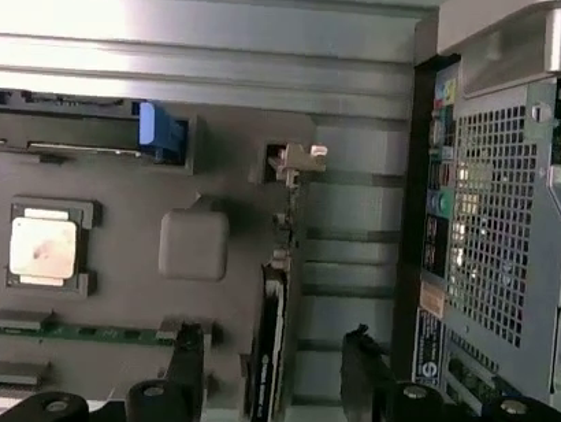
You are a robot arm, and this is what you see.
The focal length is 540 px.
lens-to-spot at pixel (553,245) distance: 22.8 centimeters
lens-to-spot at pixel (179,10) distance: 36.3 centimeters
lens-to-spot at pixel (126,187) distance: 36.3 centimeters
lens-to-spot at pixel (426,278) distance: 36.6 centimeters
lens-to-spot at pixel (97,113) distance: 21.4 centimeters
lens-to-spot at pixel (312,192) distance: 38.1 centimeters
